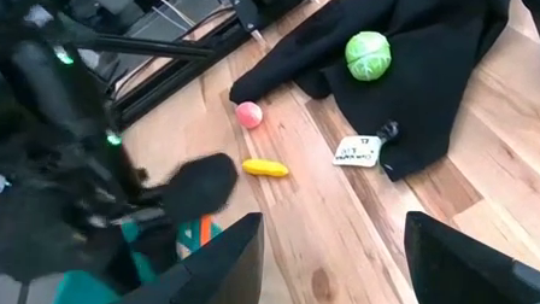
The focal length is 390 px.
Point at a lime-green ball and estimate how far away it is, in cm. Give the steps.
Position in the image: (369, 52)
Edges: (368, 31), (368, 80)
Size in the image = 80 - 31 = 49 px
Real size ≈ 5.2 cm
Distance from the camera = focal length × real size / size in the image = 390 × 5.2 / 49 = 41.4 cm
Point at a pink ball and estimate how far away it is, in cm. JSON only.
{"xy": [248, 110], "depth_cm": 49.6}
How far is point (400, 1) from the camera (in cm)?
44.8
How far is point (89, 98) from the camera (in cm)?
25.5
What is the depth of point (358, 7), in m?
0.490
